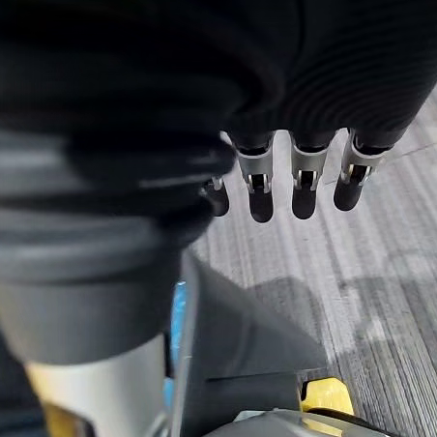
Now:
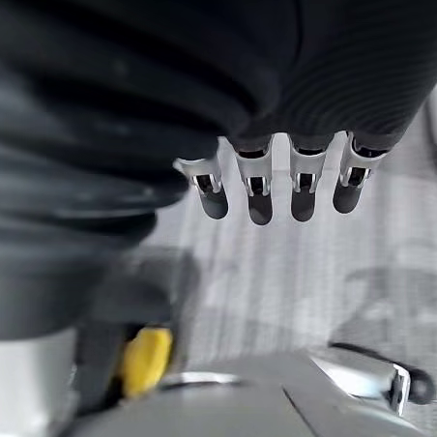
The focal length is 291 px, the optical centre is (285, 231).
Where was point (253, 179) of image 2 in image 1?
on the gripper
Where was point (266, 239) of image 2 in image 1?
[406, 229]
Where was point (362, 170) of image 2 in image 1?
on the gripper
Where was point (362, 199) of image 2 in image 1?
out of view
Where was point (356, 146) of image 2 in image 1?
on the gripper
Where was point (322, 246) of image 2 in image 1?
out of view
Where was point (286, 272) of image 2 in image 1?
out of view
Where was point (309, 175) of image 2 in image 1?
on the gripper
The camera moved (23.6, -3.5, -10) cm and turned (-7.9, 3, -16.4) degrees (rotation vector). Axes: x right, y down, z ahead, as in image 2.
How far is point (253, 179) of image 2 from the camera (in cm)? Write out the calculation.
In image 1: it moves with the camera, so can't triangulate
Depth ~ 16.0 cm
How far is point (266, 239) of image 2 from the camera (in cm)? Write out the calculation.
In image 1: (406, 229)
Lens distortion: small
Without the rotation = (406, 229) rotated by (7.9, -3, 16.4) degrees = (390, 221)
Parallax in x = 390 - 266 = 124 px
Pixels from centre = 390 - 285 = 105 px
Depth = (focal length * move right - pixels from centre * move ahead) / parallax = (291 * 23.6 - 105 * (-10)) / 124 = (6867.6 - (-1050)) / 124 = 7917.6 / 124 = 63.9 cm
